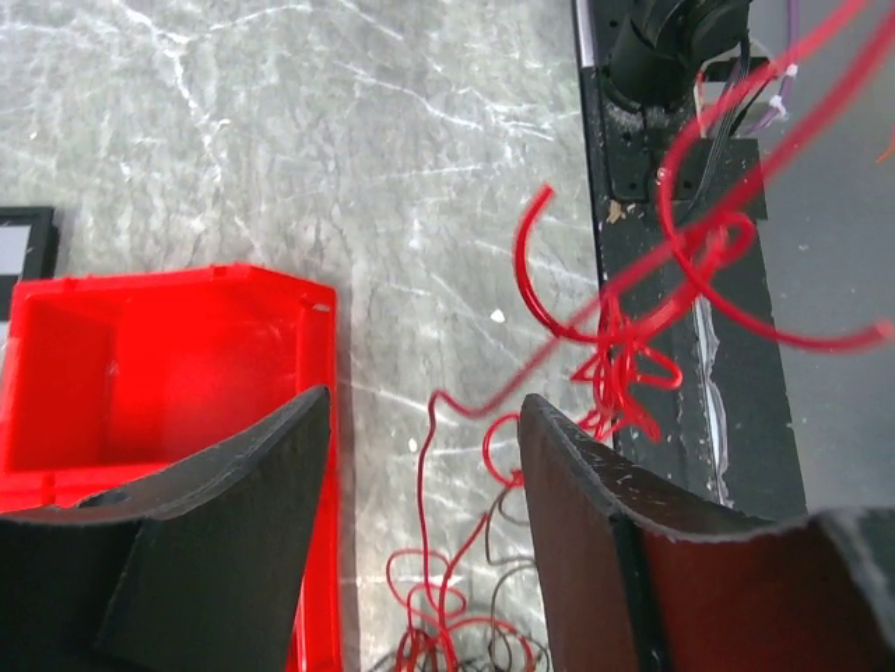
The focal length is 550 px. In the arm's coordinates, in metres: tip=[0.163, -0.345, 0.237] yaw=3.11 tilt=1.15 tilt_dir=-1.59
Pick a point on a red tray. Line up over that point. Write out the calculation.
Red tray: at (132, 371)
Where the gripper would land: (450, 454)
Offset right in the picture ≈ -0.223 m
Offset up in the picture ≈ 0.055 m
Picture right, in the arm's axes = (cos(yaw), sin(yaw)) = (cos(3.11), sin(3.11)) = (-1.000, 0.032)
Picture up, in the arm's axes = (-sin(yaw), cos(yaw)) = (-0.032, -1.000)
Move = offset right * picture right + offset up * picture up = -0.223 * (-1.000, 0.032) + 0.055 * (-0.032, -1.000) = (0.221, -0.062) m
New position = tip + move = (0.163, -0.345) + (0.221, -0.062) = (0.384, -0.407) m
Distance to move = sqrt(0.221^2 + (-0.062)^2) = 0.230 m
Lined up already (within 0.02 m)? 0.230 >= 0.02, so no
